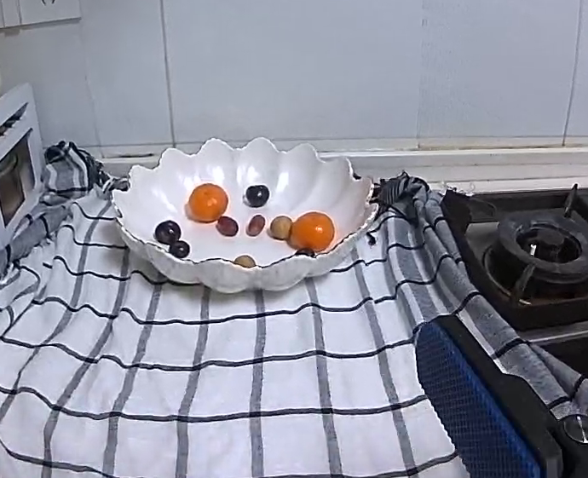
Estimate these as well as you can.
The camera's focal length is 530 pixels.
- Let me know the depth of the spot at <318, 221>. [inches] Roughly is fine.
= 22
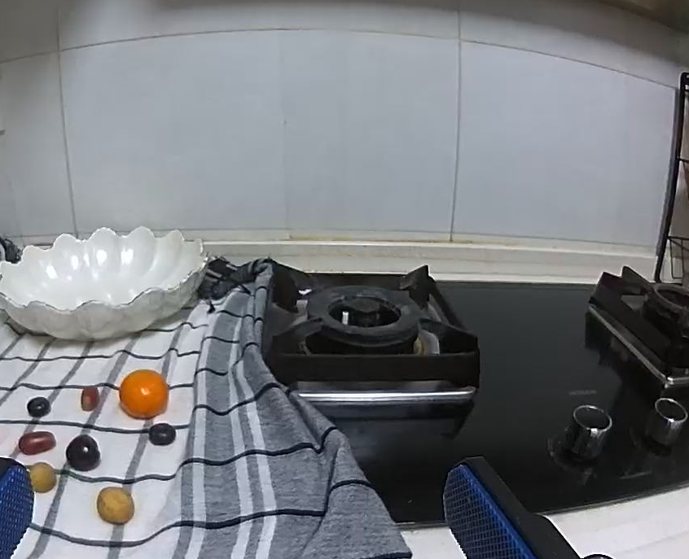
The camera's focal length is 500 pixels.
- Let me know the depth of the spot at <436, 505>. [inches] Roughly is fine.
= 13
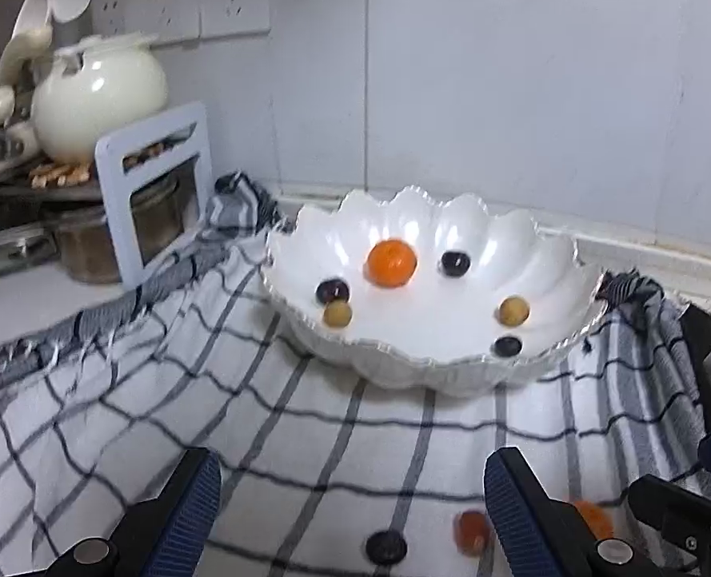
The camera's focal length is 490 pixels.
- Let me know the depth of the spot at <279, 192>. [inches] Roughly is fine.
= 23
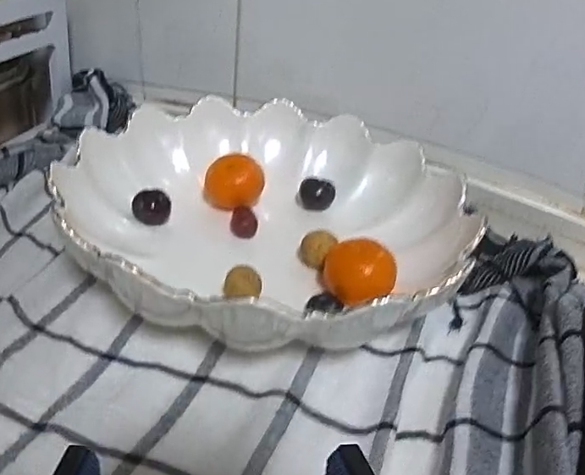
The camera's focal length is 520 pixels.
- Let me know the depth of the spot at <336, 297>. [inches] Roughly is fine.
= 12
